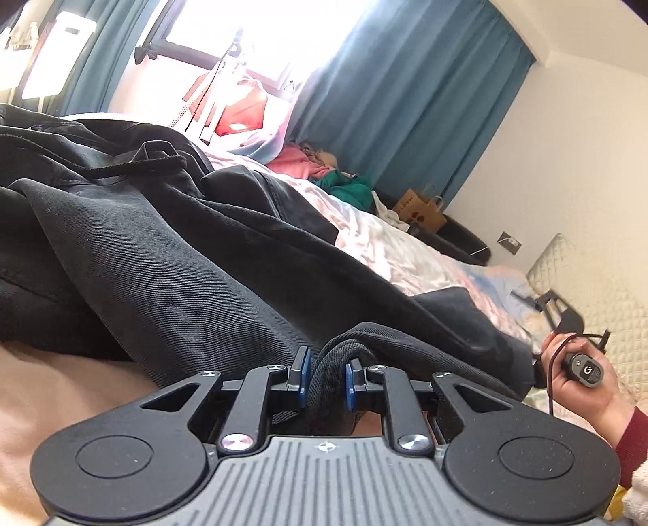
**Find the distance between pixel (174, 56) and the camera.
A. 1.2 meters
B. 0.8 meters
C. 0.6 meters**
A.

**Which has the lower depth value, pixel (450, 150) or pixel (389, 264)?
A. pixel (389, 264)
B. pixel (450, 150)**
A.

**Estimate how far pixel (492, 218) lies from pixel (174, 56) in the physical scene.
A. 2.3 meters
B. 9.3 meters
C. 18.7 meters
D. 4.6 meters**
A.

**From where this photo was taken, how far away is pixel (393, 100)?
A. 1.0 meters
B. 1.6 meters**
B.

